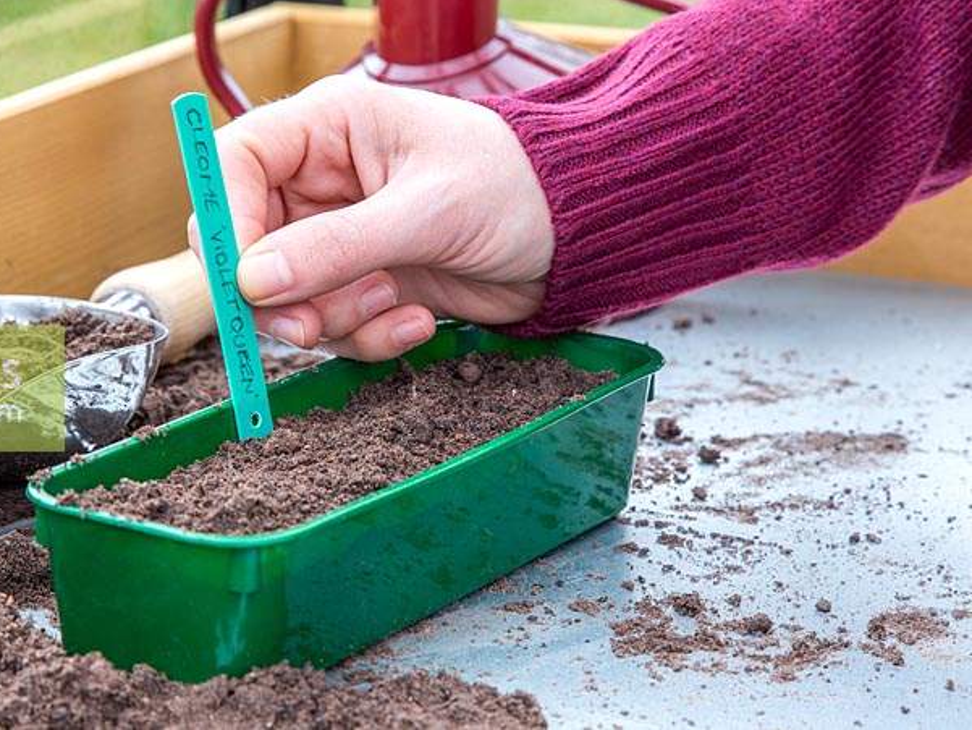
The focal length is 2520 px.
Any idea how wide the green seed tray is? 8.7 cm
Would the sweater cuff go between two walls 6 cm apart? no
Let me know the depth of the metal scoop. 91.2 cm
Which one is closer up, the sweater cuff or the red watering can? the sweater cuff
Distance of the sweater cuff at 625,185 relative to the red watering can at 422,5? 23.5 cm
